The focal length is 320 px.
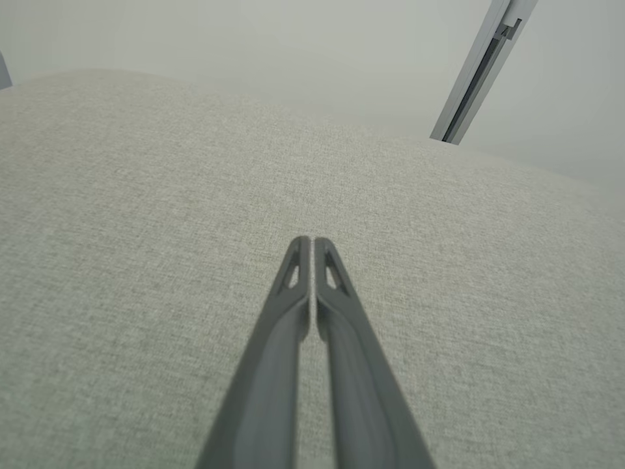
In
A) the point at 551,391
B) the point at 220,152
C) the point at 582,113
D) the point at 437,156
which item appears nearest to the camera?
the point at 551,391

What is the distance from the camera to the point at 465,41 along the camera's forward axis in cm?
56.0

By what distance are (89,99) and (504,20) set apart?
666 millimetres

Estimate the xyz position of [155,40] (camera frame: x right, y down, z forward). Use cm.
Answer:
(-31.0, -38.4, 61.7)

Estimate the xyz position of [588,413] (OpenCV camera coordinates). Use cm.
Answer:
(13.6, 8.8, 14.9)

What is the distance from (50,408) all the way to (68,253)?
7.7cm

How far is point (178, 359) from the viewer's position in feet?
0.452

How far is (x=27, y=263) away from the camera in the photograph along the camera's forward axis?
15.7 centimetres

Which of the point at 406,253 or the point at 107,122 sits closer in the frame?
the point at 406,253

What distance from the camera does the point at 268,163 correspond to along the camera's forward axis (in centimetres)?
25.9

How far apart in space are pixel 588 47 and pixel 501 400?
0.708 m

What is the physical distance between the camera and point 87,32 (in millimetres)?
618

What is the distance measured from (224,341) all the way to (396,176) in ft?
0.675

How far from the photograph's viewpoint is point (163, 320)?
0.486ft

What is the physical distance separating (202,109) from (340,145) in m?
0.147

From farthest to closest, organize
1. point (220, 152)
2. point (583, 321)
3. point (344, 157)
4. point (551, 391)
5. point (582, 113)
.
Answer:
point (582, 113) → point (344, 157) → point (220, 152) → point (583, 321) → point (551, 391)

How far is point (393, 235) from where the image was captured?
217 millimetres

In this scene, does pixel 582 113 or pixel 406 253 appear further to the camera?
pixel 582 113

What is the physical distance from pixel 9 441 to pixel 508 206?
13.51 inches

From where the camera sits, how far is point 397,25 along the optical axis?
0.555 meters

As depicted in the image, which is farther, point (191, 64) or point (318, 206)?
point (191, 64)

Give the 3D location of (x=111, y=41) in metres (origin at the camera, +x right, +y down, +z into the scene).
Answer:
(-0.403, -0.388, 0.625)

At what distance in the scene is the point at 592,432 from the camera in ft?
0.469
